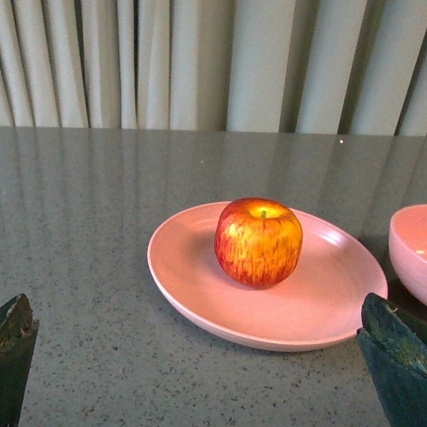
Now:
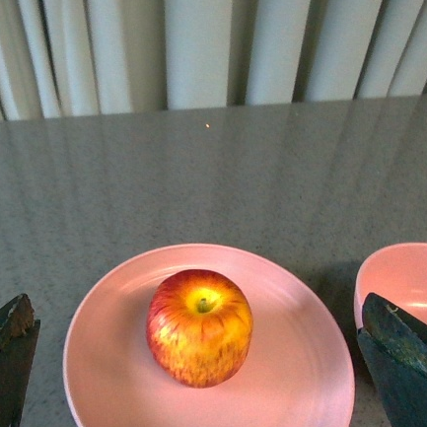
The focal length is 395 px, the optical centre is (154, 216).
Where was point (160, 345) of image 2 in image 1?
[228, 239]
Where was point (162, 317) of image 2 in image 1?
[231, 217]
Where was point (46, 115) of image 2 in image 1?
[124, 126]
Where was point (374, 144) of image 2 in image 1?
[413, 166]
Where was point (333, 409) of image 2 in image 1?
hidden
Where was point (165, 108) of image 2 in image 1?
[224, 130]
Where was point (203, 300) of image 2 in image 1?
[264, 211]
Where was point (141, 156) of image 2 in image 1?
[204, 157]
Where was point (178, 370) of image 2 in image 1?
[241, 261]
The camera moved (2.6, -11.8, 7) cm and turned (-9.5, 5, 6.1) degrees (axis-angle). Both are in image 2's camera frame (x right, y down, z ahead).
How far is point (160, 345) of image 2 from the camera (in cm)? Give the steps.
Same point in image 1: (228, 239)
Lens distortion: small
Without the rotation = (228, 239) rotated by (9.5, -5, -6.1) degrees = (192, 167)
Parallax in y = 167 - 345 = -178 px
Pixels from centre = 167 - 216 = -49 px
Depth = (focal length * move down - pixels from centre * move ahead) / parallax = (395 * (-11.8) - (-49) * 7) / (-178) = (-4661 - (-343)) / (-178) = -4318 / (-178) = 24.3 cm
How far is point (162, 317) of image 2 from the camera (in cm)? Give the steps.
Same point in image 1: (231, 217)
Lens distortion: small
Without the rotation = (231, 217) rotated by (9.5, -5, -6.1) degrees = (193, 145)
Parallax in y = 145 - 317 = -172 px
Pixels from centre = 145 - 216 = -71 px
Depth = (focal length * move down - pixels from centre * move ahead) / parallax = (395 * (-11.8) - (-71) * 7) / (-172) = (-4661 - (-497)) / (-172) = -4164 / (-172) = 24.2 cm
